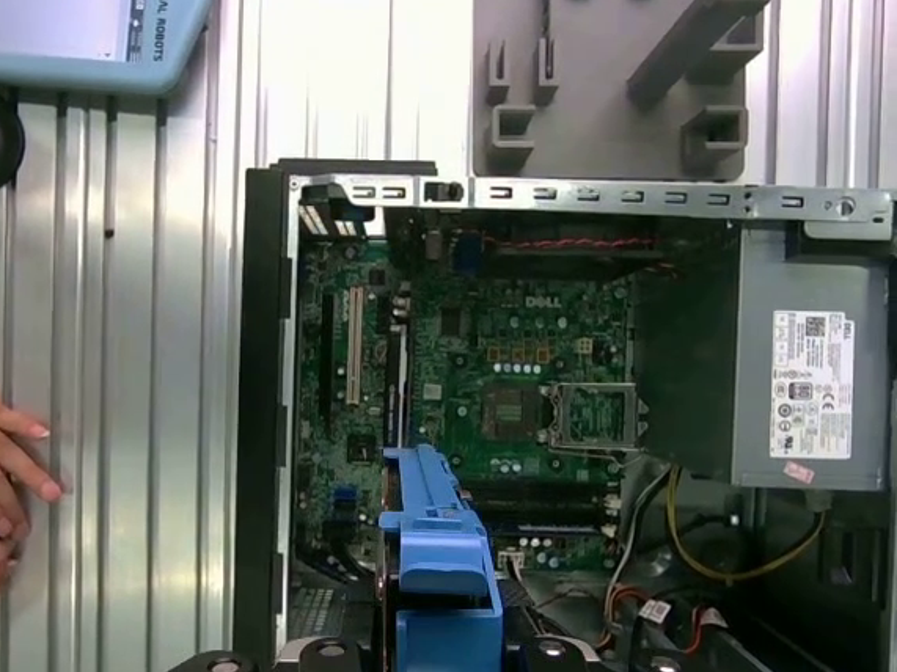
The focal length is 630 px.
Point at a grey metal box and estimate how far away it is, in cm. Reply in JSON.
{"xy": [706, 322], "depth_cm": 36.2}
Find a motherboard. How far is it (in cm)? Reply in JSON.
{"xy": [505, 372], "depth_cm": 46.8}
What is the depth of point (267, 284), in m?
0.31
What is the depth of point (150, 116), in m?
0.49
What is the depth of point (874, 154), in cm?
47.7
